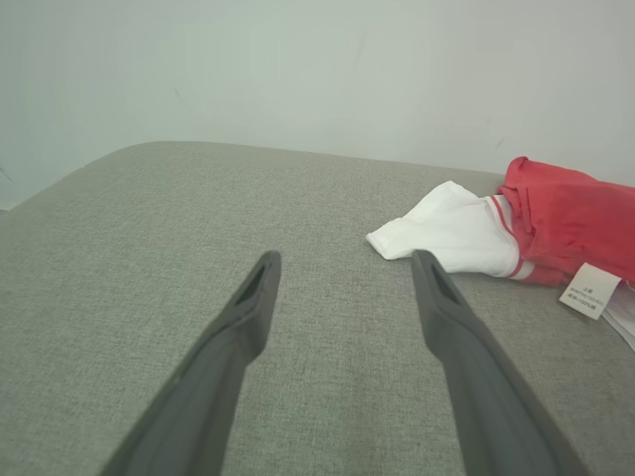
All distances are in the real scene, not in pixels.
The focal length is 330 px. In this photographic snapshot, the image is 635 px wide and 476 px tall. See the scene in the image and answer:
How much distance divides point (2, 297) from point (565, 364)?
374mm

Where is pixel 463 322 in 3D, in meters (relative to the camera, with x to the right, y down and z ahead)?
(0.035, 0.020, 0.073)

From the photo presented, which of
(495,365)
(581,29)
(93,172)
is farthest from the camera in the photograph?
(581,29)

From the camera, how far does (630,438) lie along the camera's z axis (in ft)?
0.492

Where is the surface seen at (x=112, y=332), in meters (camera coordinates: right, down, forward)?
(-0.124, 0.058, 0.201)

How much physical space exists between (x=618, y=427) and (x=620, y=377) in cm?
3.5

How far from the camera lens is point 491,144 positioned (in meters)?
0.590

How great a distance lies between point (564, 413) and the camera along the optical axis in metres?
0.161

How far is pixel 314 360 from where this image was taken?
18.7 cm

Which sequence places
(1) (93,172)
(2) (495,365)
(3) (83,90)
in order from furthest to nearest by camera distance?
(3) (83,90)
(1) (93,172)
(2) (495,365)

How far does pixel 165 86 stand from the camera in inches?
24.49

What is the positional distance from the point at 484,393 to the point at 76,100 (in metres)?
0.832

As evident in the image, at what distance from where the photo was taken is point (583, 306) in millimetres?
207

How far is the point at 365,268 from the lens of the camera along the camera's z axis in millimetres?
245

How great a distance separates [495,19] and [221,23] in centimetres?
44.5

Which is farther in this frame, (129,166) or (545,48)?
(545,48)

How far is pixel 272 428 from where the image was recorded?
0.525ft

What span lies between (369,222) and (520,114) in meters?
0.460

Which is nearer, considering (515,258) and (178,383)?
(178,383)

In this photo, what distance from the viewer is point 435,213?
281 millimetres

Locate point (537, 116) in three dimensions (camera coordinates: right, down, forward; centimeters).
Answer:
(39.6, -21.9, 55.4)

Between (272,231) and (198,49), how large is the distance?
47.2 cm

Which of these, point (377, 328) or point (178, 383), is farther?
point (377, 328)
